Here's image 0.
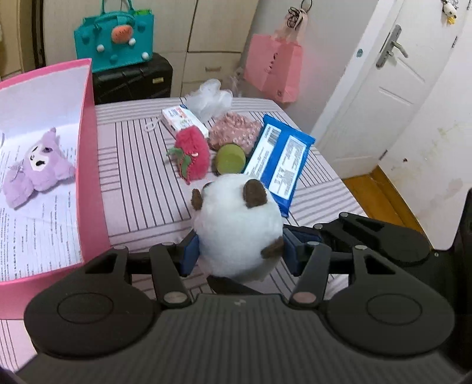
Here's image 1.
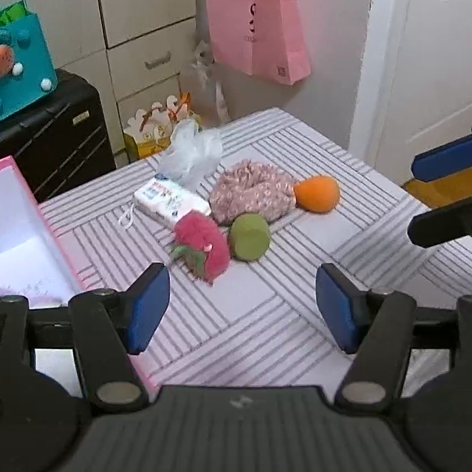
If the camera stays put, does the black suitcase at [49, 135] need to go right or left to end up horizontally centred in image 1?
right
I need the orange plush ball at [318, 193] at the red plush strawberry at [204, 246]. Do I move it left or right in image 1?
left
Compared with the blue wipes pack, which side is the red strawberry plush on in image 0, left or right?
left
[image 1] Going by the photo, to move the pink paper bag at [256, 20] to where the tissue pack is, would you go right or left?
left
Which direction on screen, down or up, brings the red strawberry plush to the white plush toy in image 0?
down
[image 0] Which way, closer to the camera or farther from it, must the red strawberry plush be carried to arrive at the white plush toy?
closer
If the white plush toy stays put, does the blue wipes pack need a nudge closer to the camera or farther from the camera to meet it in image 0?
closer
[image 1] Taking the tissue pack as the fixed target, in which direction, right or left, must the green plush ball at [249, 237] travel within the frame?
left
